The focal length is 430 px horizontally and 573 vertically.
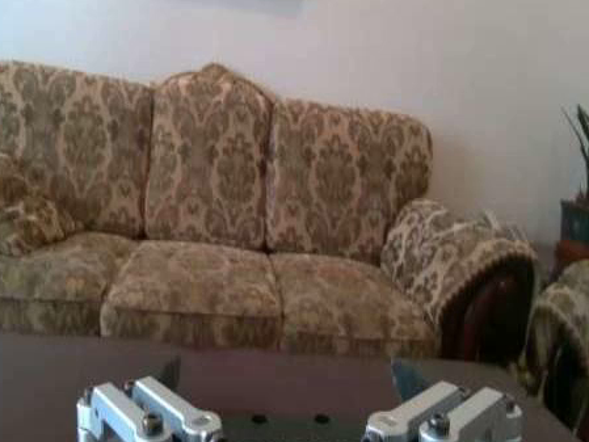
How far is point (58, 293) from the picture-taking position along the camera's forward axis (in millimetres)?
1242

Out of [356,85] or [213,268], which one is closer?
[213,268]

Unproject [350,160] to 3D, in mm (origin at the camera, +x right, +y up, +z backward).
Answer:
(248, 204, -1949)

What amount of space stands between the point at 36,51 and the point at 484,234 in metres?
2.075

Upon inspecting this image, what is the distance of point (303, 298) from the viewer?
1.456m

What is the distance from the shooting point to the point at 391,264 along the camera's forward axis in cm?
187.0

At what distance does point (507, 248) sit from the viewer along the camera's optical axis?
4.673 feet

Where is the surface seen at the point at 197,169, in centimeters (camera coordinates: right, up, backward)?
(-43.3, 17.1, -186.7)

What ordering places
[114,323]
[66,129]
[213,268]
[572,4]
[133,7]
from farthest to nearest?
[572,4] > [133,7] > [66,129] > [213,268] > [114,323]

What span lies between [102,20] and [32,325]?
4.180ft

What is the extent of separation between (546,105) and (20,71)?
261.7cm

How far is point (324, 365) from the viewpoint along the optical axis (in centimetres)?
99.7

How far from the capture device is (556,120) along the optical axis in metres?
2.434

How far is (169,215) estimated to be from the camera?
1.842 meters

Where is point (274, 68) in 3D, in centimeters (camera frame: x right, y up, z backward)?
(-10.5, 58.1, -217.7)

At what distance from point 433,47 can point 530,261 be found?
113.4 cm

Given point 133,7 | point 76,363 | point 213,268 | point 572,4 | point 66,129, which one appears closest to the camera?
point 76,363

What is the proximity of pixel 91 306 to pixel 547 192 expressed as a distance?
7.796ft

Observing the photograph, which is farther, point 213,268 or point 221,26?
point 221,26

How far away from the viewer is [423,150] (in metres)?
1.999

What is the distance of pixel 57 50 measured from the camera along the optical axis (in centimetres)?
200.9

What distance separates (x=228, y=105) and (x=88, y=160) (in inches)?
25.04
